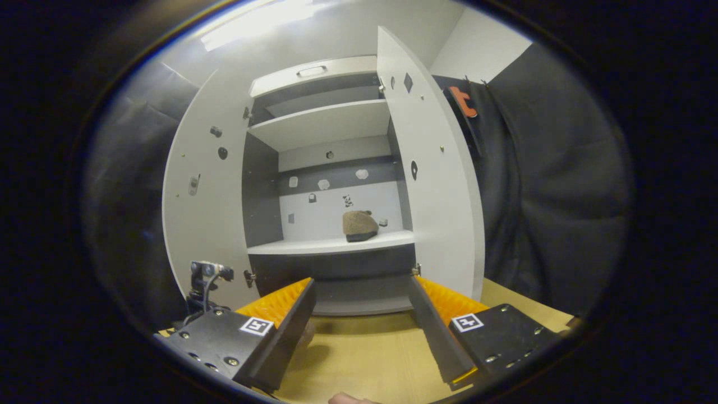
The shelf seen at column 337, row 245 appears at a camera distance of 440 millimeters.
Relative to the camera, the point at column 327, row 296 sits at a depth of 504 millimeters.
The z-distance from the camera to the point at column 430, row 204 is 266 millimeters.
